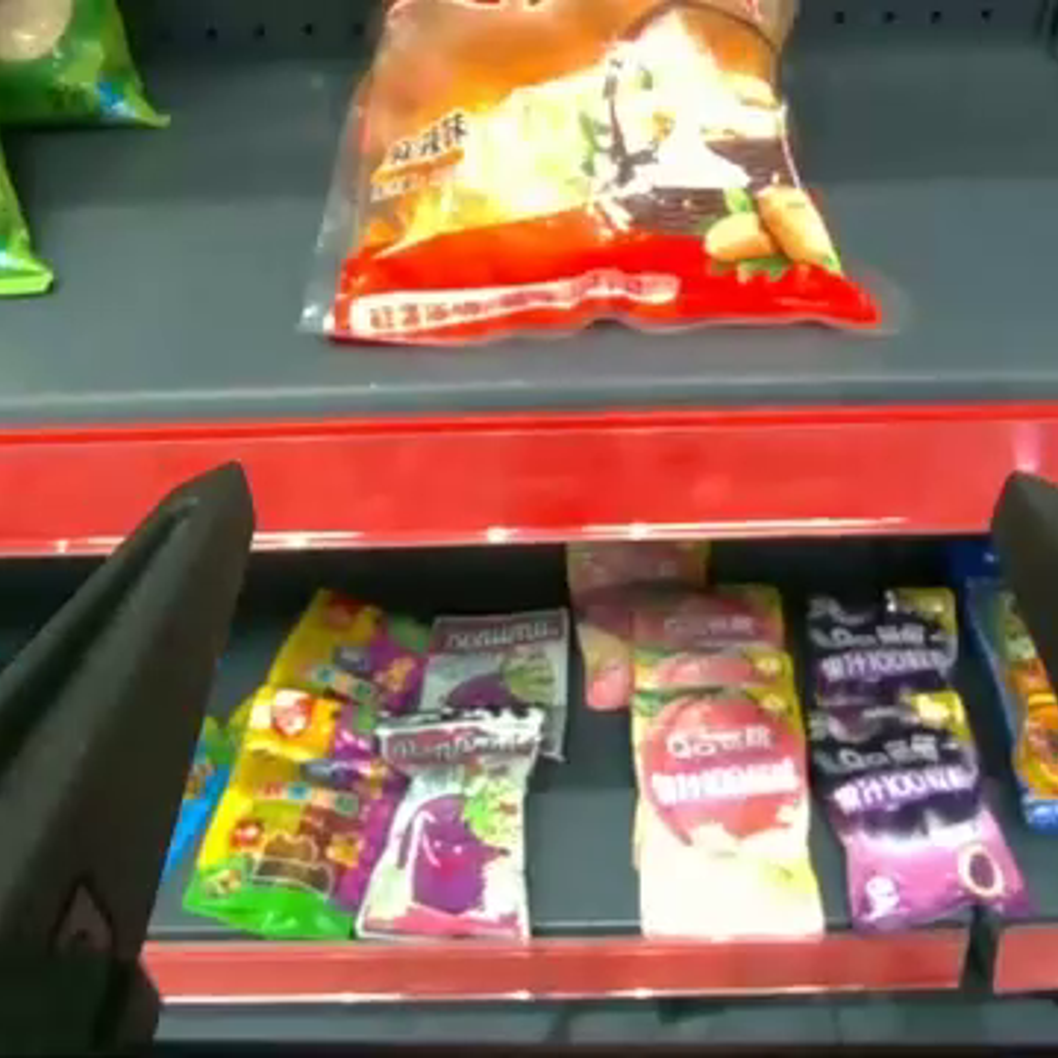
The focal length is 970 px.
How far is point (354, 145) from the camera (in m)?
0.330
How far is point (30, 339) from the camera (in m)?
0.318
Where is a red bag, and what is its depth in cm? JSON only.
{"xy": [603, 174], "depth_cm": 29.7}
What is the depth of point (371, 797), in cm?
63.9
